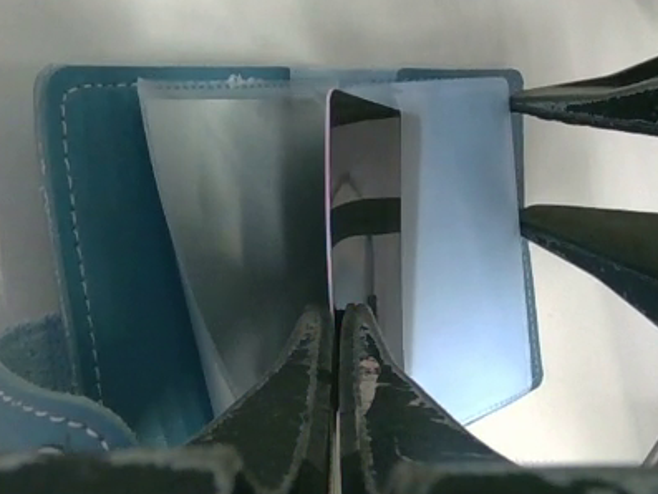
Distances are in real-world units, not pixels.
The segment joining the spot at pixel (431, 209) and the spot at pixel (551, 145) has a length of eighty-four millimetres.
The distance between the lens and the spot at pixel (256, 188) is one hundred forty-five millimetres.
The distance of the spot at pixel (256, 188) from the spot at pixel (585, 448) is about one hundred ninety-eight millimetres.
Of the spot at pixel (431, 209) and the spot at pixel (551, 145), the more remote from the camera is the spot at pixel (551, 145).
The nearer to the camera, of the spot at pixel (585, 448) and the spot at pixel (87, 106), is the spot at pixel (87, 106).
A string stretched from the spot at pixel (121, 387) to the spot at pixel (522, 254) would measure one hundred thirty millimetres.
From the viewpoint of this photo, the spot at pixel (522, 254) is two hundred sixteen millimetres away.
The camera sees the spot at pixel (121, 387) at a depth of one hundred thirty-two millimetres.
